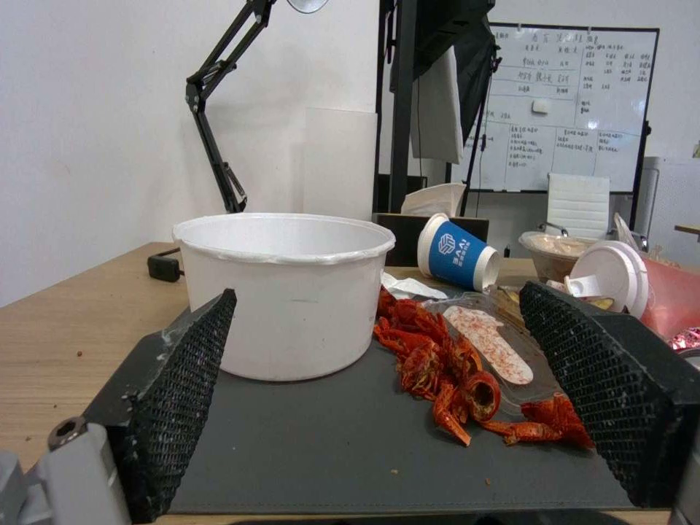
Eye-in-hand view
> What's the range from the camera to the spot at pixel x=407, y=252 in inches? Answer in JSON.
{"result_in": 28.5}
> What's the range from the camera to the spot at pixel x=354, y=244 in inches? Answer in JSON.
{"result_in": 17.8}
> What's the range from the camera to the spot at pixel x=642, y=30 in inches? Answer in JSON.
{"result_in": 93.5}
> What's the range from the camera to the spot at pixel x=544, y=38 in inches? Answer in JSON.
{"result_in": 93.6}
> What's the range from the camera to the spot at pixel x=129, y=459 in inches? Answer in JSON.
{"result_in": 3.0}
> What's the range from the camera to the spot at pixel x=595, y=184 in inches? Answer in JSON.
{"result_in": 99.6}
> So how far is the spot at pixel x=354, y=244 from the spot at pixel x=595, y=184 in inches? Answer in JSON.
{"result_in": 108.9}
